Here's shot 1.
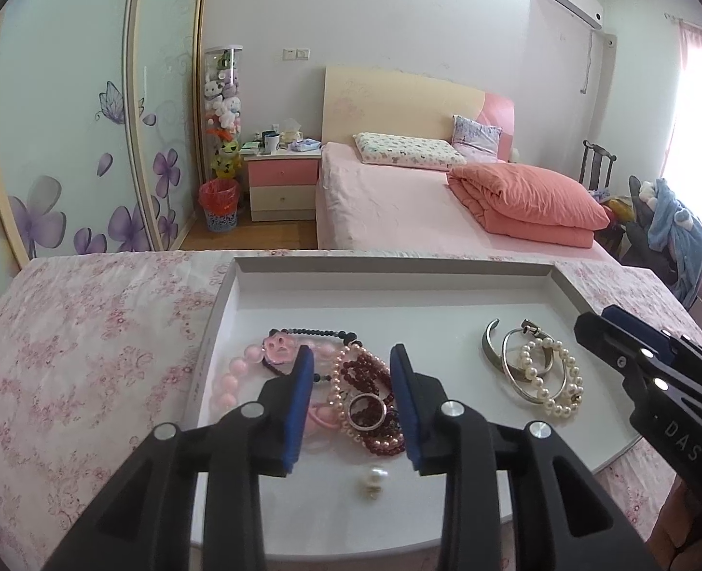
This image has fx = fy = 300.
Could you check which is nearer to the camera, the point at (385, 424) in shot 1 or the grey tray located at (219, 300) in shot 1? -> The point at (385, 424) in shot 1.
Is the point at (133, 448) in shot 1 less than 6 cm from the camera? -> Nope.
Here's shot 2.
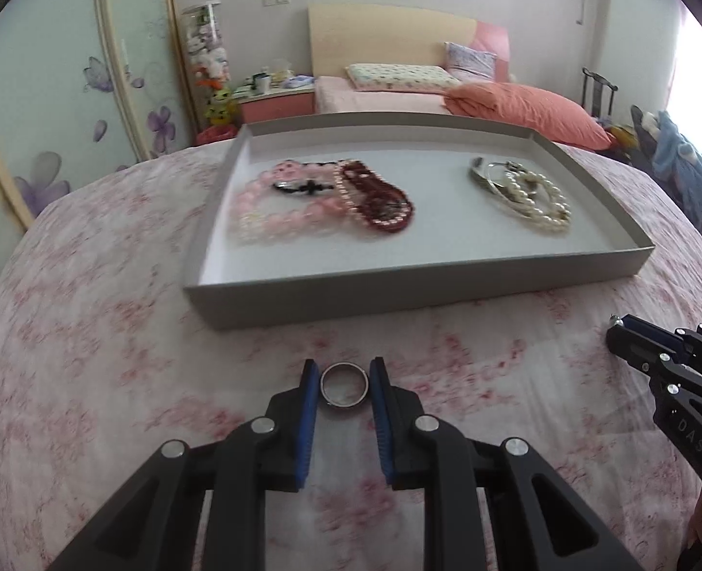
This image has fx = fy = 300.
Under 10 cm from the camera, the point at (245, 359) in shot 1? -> Nope.
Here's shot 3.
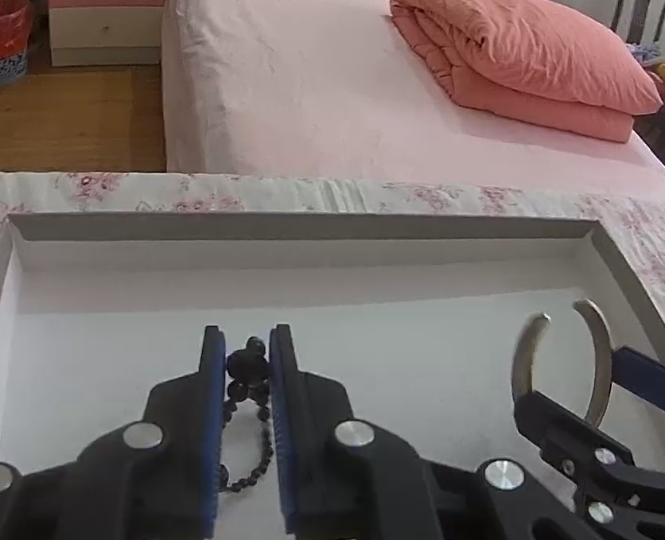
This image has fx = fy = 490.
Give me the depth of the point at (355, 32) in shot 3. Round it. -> Approximately 121 cm.
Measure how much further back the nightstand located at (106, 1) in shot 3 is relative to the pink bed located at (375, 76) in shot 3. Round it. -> Approximately 32 cm.
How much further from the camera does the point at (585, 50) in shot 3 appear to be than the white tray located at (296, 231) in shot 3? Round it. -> Approximately 83 cm.
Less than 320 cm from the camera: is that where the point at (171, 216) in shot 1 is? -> Yep.
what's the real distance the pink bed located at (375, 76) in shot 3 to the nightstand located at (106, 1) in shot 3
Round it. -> Approximately 104 cm.
